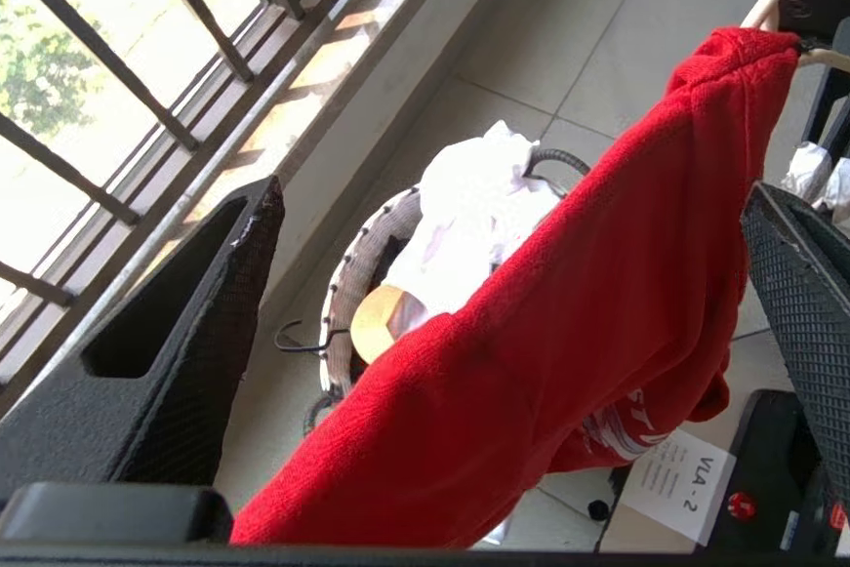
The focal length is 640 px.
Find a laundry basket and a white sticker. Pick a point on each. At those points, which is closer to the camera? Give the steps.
Laundry basket: pixel (385, 231), depth ~ 80.9 cm
White sticker: pixel (680, 472), depth ~ 70.1 cm
Compare the depths: 70.1 < 80.9
Answer: white sticker
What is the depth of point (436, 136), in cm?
123.0
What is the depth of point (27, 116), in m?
0.70
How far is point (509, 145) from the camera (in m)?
0.76
